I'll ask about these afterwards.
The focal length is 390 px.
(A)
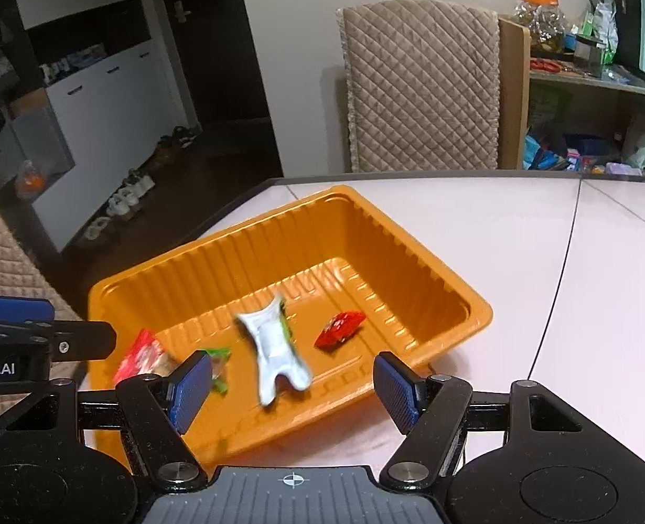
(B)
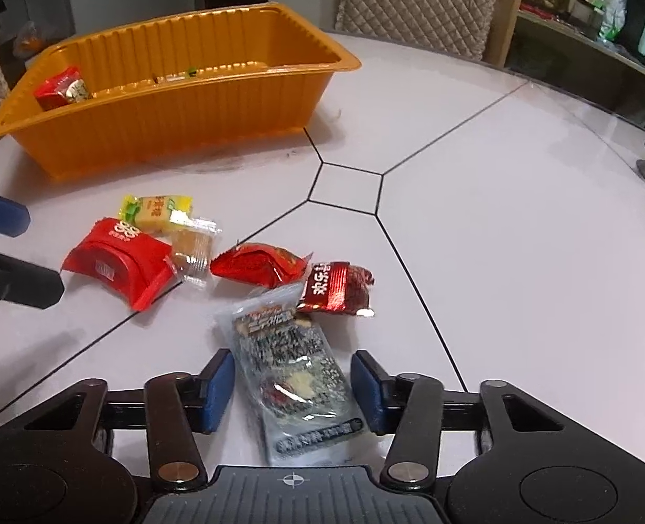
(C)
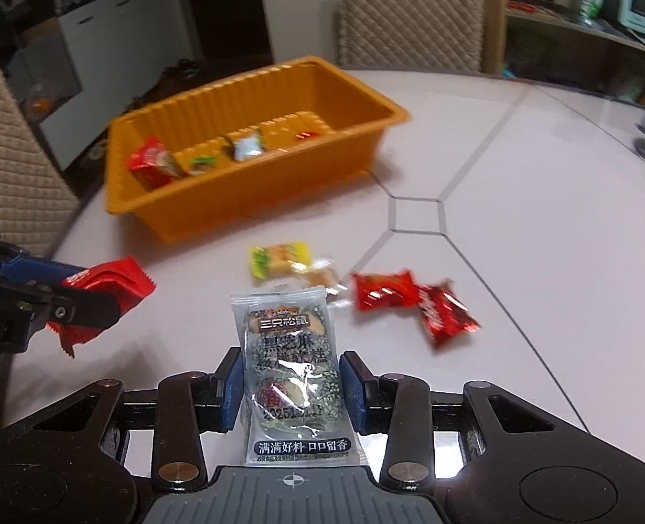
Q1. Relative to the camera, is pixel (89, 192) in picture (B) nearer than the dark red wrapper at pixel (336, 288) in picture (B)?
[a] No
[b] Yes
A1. a

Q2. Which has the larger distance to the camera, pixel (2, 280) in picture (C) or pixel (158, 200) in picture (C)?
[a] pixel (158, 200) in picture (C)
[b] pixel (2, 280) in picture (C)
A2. a

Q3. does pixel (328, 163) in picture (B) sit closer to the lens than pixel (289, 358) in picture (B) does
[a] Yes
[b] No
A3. b

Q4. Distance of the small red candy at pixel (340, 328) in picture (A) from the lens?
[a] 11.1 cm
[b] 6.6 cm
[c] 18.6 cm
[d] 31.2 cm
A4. d

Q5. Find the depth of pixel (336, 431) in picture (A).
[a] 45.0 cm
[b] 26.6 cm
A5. b

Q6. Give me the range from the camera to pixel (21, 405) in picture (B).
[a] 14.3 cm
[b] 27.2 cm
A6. a

